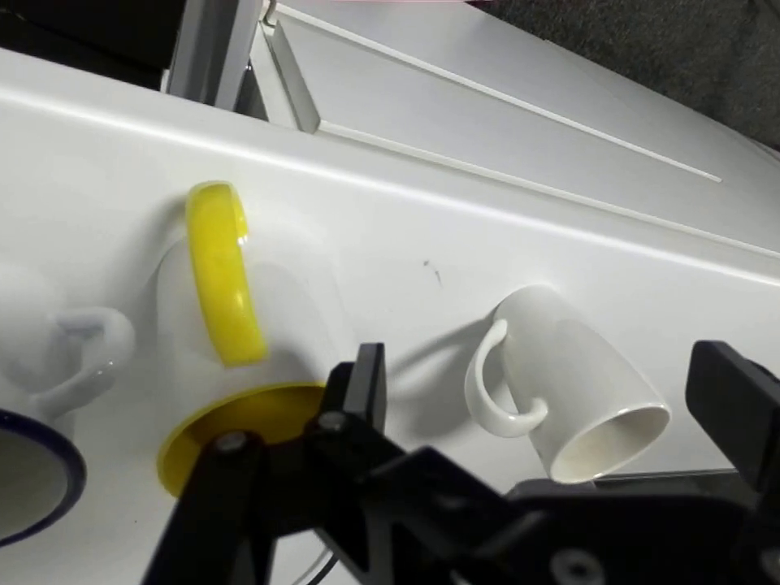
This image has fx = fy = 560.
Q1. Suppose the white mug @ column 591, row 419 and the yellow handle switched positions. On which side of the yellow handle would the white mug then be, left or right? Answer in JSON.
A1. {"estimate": "left"}

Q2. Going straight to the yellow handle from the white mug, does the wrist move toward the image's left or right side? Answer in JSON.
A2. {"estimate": "left"}

